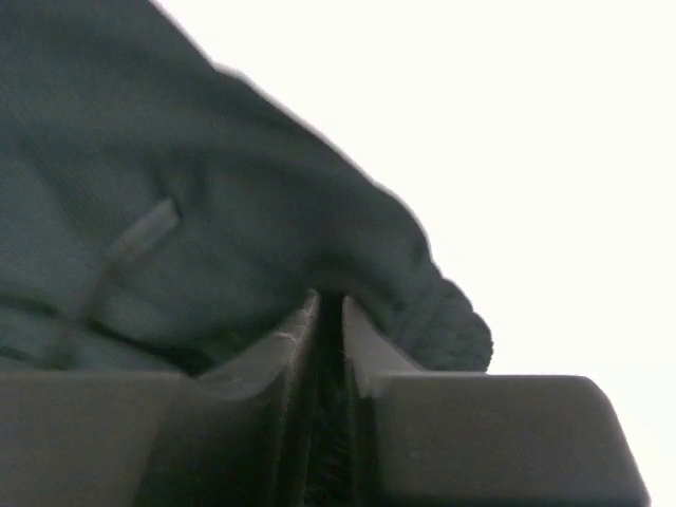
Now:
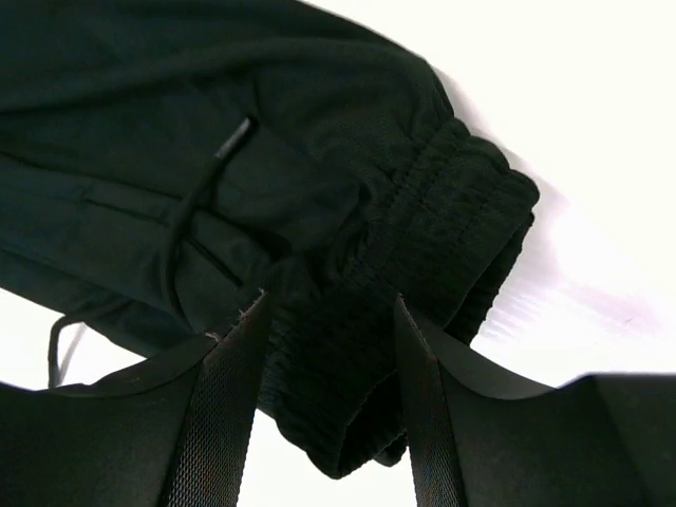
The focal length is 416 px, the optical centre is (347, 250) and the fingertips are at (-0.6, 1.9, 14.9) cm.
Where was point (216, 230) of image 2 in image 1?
[114, 357]
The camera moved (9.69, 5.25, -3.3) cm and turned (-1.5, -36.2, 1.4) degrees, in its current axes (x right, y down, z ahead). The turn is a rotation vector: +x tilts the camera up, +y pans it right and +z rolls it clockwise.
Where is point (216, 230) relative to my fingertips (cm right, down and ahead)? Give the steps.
In image 1: (114, 357)
Lens distortion: small
Without the rotation = (114, 357) rotated by (1.5, 36.2, -1.4) degrees = (400, 335)
Parallax in x = 400 - 216 = 184 px
Pixels from centre = 400 - 347 = 53 px
Depth = (focal length × move right - pixels from centre × move ahead) / parallax = (416 × 9.69 - 53 × (-3.3)) / 184 = (4031.04 - (-174.9)) / 184 = 4205.94 / 184 = 22.9 cm
Right of the camera = (x - centre x) × depth / focal length = (216 - 347) × 22.9 / 416 = -7.2 cm
Down from the camera = (y - centre y) × depth / focal length = (230 - 250) × 22.9 / 416 = -1.1 cm
From the fingertips = (right, down, depth) - fingertips = (-7.2, -1.1, 22.9) - (-0.6, 1.9, 14.9) = (-6.6, -3.0, 8.0) cm
Would the fingertips close on that exact spot? no
